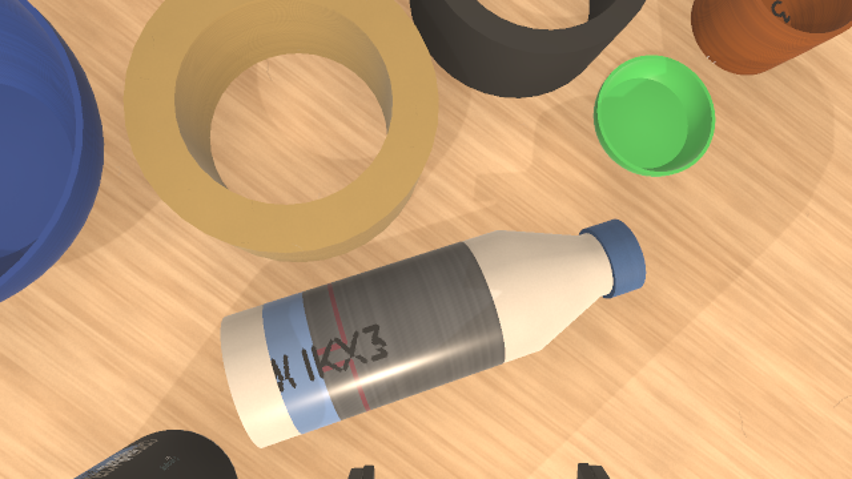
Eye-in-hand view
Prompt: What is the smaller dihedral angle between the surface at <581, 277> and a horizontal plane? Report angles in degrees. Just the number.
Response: 23

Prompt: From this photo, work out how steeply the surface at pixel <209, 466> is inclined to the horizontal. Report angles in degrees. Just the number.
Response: 90

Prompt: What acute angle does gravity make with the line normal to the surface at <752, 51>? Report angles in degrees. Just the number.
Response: 87

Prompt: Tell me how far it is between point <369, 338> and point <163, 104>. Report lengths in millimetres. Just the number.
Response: 108

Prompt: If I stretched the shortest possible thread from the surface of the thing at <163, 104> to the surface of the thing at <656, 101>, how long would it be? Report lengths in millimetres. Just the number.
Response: 74

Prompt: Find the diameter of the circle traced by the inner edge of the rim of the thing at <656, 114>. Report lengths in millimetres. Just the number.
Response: 51

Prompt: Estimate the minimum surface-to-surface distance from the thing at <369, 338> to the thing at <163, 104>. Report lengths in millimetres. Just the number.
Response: 11

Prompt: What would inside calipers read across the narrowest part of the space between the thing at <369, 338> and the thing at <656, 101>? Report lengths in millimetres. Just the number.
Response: 28

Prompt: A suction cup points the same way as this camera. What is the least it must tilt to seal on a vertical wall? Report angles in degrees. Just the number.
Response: 81

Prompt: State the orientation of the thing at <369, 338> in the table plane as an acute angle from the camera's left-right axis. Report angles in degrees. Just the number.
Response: 18

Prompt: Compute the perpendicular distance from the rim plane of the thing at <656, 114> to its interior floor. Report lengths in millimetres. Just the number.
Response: 12

